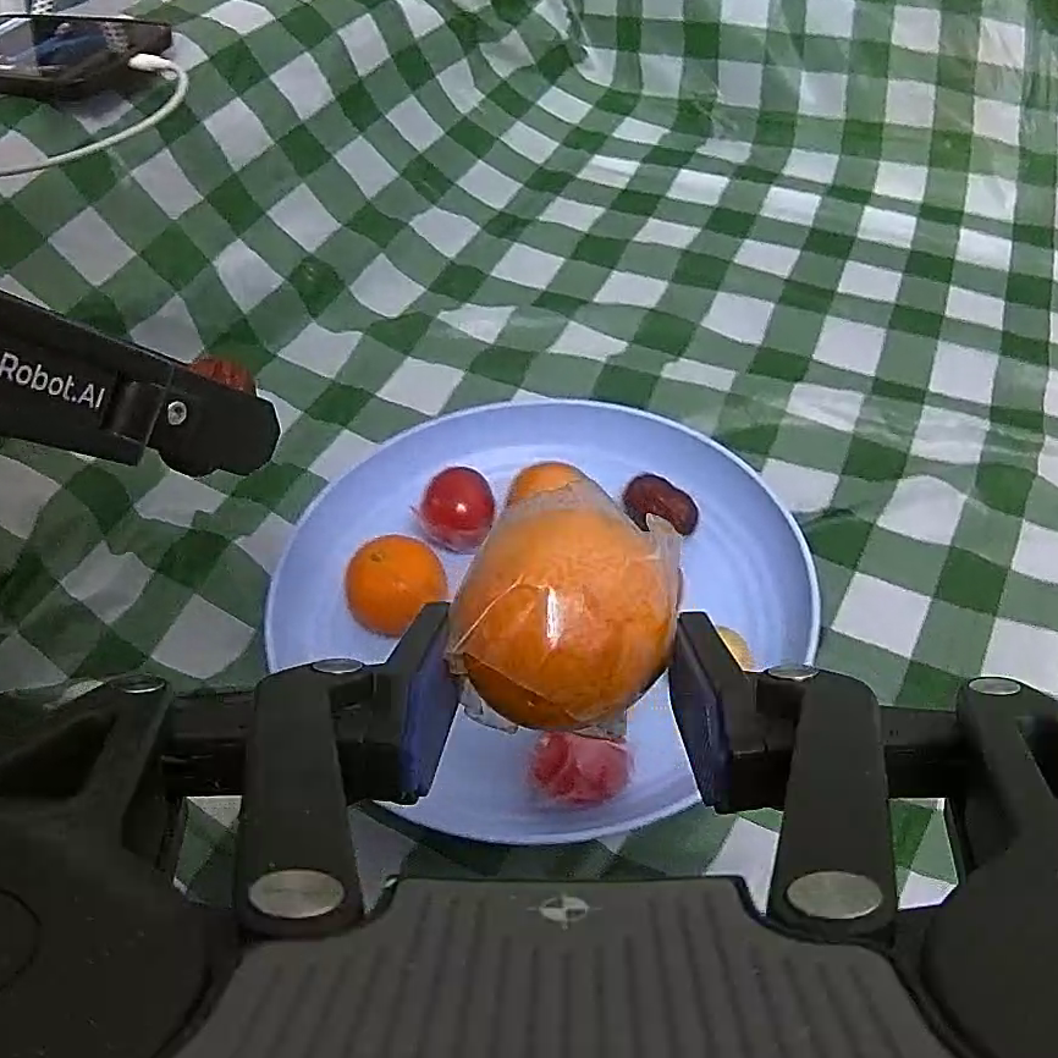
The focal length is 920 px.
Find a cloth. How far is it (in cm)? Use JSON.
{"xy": [986, 67], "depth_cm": 54.3}
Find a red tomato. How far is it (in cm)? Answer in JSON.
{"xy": [456, 510], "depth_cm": 35.6}
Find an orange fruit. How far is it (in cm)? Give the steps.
Position in the image: (395, 576)
Edge pixels: (352, 613), (432, 549)
Apparent size = √((432 − 352)² + (613 − 549)²) = 102 px
Physical size ≈ 3.8 cm
Distance = focal length × physical size ÷ apparent size = 920 × 3.8 ÷ 102 = 34.3 cm
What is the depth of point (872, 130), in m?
0.57
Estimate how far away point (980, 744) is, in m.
0.08
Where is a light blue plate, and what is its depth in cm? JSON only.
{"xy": [748, 565], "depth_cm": 34.4}
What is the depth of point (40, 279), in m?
0.35
